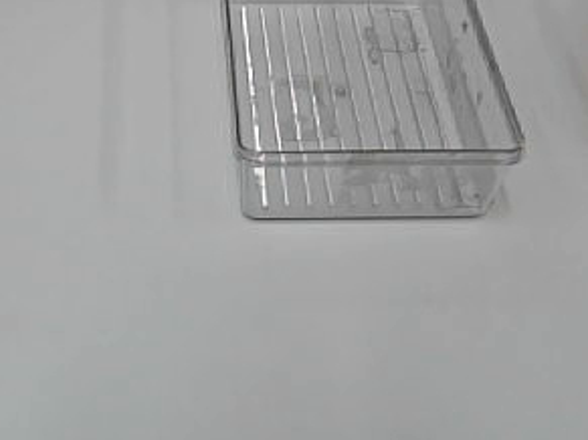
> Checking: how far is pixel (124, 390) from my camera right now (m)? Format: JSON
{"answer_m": 0.409}
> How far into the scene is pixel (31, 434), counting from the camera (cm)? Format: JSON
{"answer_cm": 39.1}
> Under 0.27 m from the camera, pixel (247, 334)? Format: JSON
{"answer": false}
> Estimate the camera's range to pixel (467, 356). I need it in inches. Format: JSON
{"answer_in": 17.2}
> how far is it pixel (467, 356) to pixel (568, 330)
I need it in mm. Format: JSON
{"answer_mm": 50}
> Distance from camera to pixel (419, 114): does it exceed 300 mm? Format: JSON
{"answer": true}
